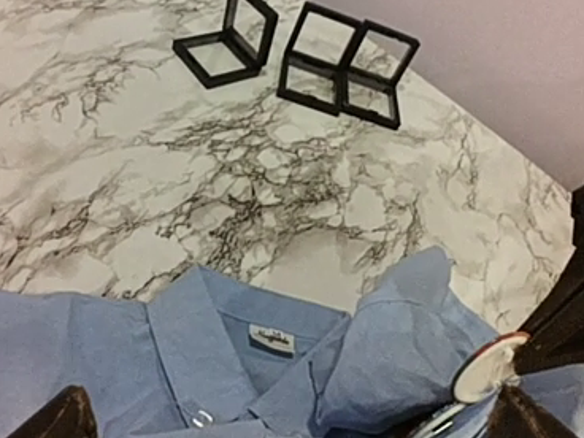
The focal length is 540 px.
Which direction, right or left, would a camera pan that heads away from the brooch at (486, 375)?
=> Left.
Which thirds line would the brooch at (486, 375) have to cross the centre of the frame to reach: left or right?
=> Left.
